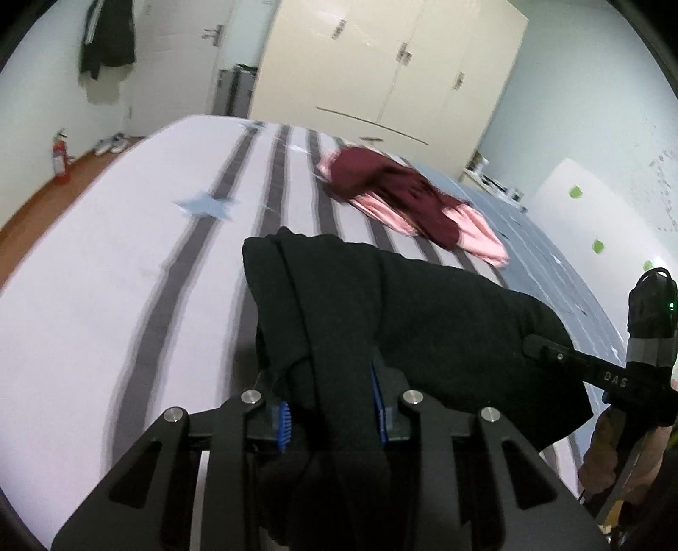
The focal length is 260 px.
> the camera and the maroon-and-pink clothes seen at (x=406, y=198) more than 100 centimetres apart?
No
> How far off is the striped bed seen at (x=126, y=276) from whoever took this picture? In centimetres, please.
Around 24.3 centimetres
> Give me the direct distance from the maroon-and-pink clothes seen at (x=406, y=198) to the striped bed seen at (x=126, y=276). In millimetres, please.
Around 500 millimetres
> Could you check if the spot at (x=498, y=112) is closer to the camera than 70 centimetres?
No
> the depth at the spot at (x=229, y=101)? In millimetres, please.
Around 1297 millimetres
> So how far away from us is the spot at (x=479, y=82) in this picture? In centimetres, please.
Around 119.2 centimetres
